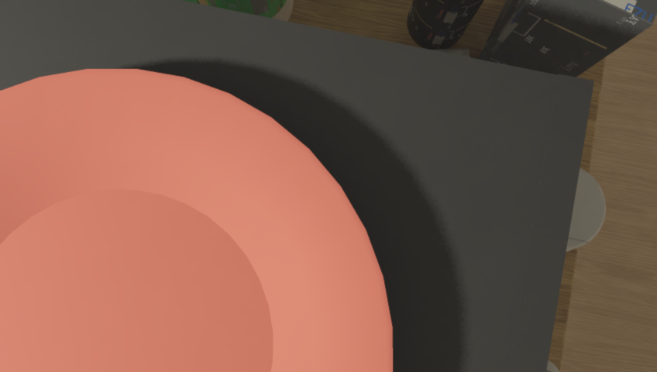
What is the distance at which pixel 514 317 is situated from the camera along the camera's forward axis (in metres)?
0.288

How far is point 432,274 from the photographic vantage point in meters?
0.290

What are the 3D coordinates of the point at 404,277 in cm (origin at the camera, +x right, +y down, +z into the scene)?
(3.6, 4.4, 29.0)

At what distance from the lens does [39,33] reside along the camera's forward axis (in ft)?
0.992

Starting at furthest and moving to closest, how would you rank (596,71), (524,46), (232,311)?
(596,71)
(524,46)
(232,311)

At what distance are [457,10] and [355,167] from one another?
0.223 metres

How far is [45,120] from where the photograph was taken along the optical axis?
282 mm

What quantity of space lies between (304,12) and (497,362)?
0.384 meters

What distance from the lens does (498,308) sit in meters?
0.289

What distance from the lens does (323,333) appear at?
0.276 metres

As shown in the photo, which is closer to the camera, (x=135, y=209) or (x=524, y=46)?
(x=135, y=209)

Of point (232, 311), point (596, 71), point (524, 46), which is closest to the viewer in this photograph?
point (232, 311)

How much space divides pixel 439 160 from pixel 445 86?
3.7 centimetres

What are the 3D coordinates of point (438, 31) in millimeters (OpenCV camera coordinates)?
(92, -129, 507)

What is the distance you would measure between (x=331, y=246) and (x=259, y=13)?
28.9 cm

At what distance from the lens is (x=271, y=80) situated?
30.0 centimetres

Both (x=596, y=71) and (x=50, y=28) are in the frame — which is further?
(x=596, y=71)

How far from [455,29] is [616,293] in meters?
1.040

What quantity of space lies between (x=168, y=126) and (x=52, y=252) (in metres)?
0.082

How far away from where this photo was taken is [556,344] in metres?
0.534

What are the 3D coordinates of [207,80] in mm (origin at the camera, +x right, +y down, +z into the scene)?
(-60, -52, 300)

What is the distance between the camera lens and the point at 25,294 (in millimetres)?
286
